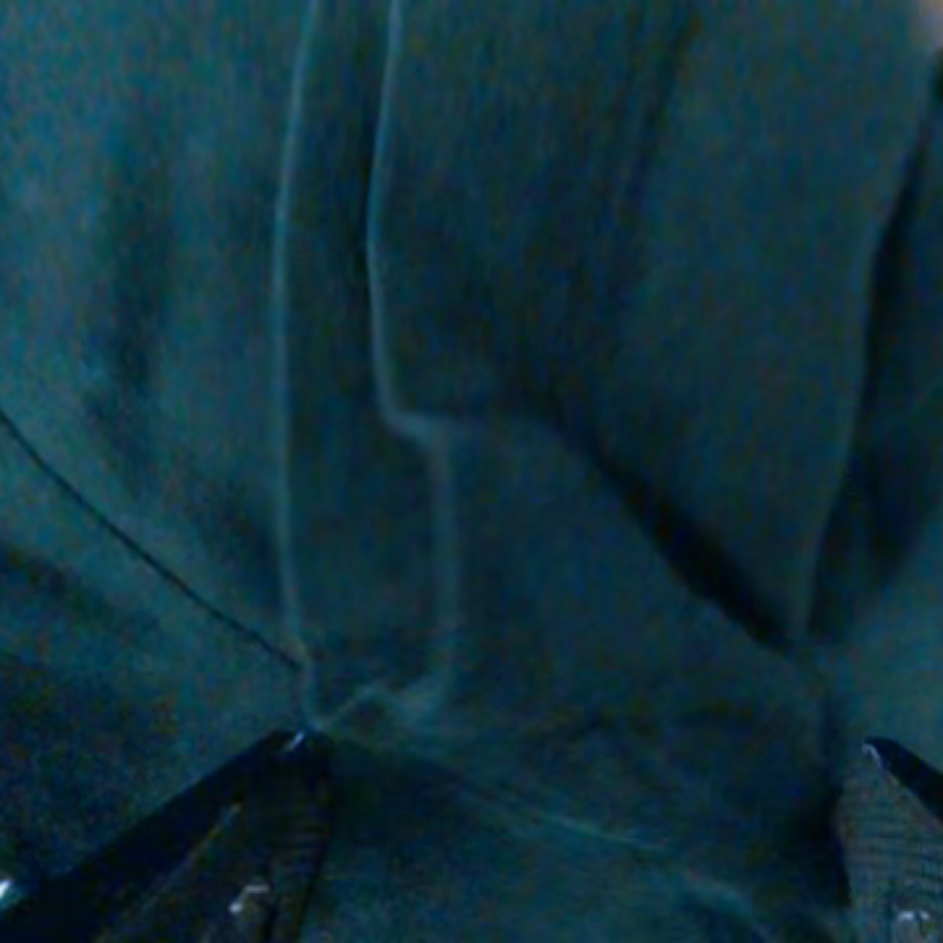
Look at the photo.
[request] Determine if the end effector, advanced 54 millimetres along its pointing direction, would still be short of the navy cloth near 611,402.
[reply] No.
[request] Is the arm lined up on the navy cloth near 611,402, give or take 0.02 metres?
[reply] No.
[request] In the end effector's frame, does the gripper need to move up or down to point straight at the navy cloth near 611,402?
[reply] Up.
